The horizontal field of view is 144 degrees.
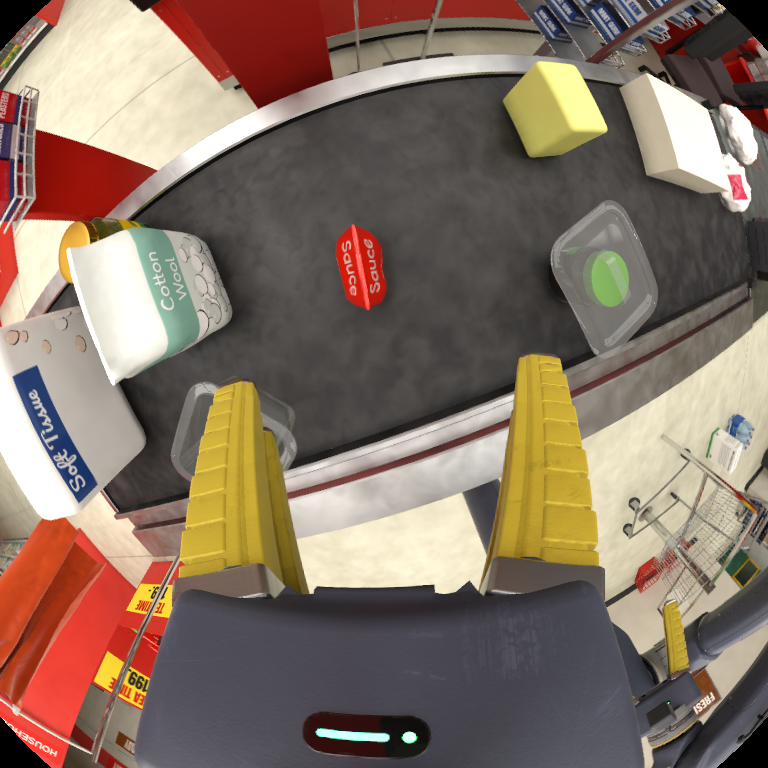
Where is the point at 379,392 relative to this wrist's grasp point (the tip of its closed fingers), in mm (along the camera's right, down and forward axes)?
(-8, 3, 301)

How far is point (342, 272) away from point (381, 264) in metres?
0.049

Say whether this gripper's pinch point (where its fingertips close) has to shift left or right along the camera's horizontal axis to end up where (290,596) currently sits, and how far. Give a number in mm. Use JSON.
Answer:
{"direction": "left", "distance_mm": 21}

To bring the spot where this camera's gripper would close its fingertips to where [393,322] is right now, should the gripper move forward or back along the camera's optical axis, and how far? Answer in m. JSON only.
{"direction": "forward", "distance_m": 0.268}

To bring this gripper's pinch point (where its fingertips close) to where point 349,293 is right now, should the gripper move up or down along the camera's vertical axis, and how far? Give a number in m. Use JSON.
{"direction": "up", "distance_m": 0.117}

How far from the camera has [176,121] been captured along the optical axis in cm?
84.3

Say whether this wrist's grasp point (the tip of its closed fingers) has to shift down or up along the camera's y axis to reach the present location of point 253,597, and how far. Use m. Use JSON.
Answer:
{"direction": "down", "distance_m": 0.034}

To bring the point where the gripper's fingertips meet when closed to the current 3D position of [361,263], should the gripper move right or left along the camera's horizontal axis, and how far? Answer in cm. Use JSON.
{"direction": "left", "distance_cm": 2.6}

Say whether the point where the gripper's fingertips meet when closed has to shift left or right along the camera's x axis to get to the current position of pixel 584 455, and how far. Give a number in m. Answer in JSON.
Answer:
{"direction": "right", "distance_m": 0.054}

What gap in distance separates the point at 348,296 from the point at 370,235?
7.9 cm

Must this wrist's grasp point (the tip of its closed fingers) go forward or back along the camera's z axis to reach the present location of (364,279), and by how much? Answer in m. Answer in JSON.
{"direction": "forward", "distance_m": 0.175}

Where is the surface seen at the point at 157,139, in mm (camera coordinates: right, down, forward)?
(-1118, -1207, 862)

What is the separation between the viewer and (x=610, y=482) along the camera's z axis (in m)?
1.677

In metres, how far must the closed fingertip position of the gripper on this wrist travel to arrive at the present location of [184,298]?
0.278

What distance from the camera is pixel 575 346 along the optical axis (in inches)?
17.20

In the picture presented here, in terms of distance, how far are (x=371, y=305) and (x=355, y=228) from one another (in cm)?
9.0

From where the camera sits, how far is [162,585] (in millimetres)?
909

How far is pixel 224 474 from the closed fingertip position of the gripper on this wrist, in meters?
0.084

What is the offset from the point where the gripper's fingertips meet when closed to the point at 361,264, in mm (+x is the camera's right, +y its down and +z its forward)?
(-26, -140, 170)

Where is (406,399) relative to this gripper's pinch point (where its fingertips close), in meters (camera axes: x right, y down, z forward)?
(0.032, 0.014, 0.307)
